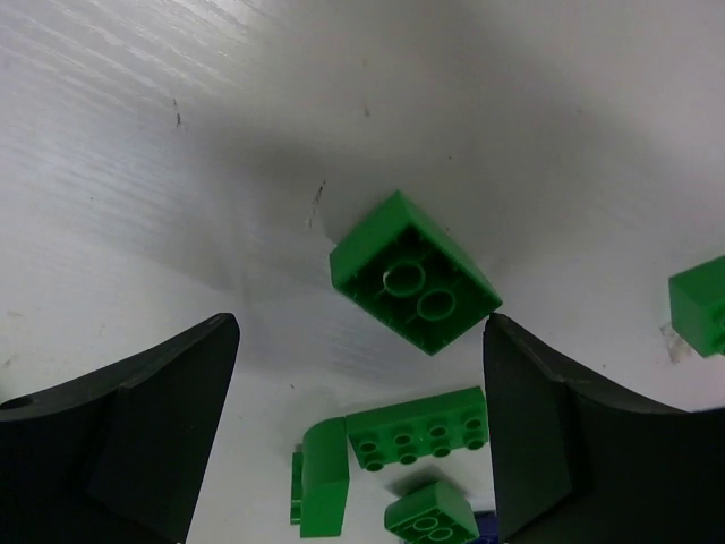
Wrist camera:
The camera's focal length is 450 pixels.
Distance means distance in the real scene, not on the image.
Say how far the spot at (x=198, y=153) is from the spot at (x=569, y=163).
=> About 0.115 m.
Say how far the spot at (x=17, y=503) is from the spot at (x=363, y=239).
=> About 0.099 m.
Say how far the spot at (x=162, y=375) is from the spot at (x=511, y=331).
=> About 0.088 m.
